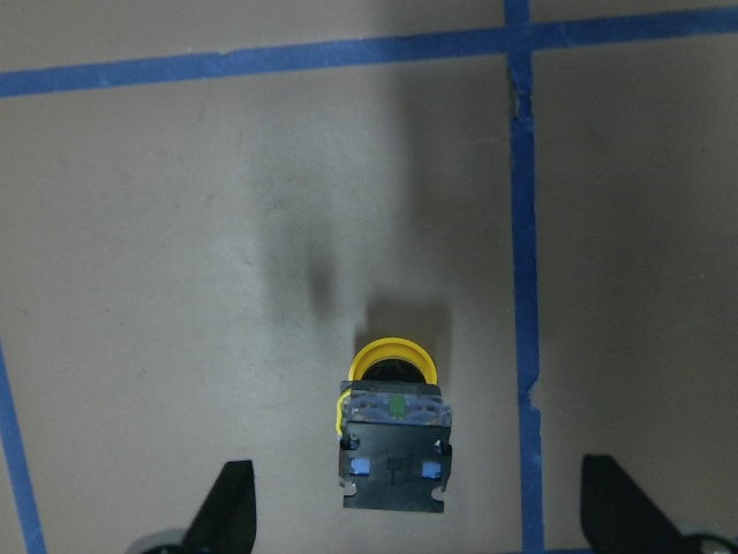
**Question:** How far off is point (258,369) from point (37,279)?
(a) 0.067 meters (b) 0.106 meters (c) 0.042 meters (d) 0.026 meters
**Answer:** b

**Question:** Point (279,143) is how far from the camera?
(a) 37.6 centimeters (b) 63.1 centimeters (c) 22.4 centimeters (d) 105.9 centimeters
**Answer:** c

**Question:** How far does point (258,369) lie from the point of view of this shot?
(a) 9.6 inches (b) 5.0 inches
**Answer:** a

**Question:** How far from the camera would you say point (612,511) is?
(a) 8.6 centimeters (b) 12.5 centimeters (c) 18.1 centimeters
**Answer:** b

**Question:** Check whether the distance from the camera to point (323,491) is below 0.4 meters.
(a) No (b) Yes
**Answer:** b

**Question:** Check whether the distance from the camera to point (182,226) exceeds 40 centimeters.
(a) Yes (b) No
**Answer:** b

